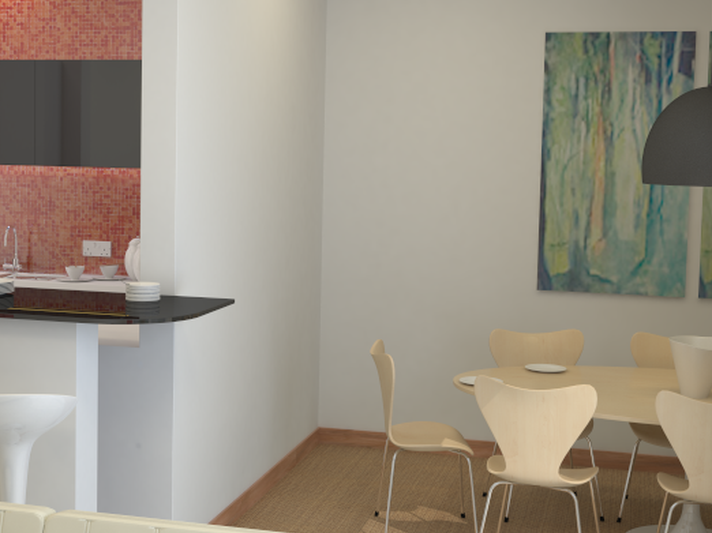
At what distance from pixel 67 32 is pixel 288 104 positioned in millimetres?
1965

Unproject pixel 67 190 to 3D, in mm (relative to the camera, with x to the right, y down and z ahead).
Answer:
(-1886, -499, 7799)

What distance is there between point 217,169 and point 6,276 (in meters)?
2.78

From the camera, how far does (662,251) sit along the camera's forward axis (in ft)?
22.9

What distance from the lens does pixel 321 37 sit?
7207mm

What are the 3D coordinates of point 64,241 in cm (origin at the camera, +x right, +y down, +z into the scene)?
(-191, -16, 784)

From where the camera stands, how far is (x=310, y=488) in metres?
6.57

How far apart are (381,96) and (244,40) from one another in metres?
1.64

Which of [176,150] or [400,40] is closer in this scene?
[176,150]

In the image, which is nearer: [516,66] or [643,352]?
[643,352]

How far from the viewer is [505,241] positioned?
284 inches

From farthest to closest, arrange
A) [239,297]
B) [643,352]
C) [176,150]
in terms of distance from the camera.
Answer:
[643,352] → [239,297] → [176,150]

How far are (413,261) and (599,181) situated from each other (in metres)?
1.19

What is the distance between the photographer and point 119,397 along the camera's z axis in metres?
5.14

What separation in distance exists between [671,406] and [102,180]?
4.19 m

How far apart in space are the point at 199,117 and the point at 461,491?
2.32m

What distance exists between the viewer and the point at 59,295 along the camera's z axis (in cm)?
497

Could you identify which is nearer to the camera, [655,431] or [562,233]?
[655,431]

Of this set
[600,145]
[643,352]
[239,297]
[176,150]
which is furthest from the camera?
[600,145]

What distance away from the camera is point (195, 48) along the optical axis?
5147 mm

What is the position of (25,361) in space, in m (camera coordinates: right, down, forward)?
(-1.25, 0.36, 4.53)

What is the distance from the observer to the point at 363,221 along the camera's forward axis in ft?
24.2

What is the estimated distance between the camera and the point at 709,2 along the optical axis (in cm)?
682
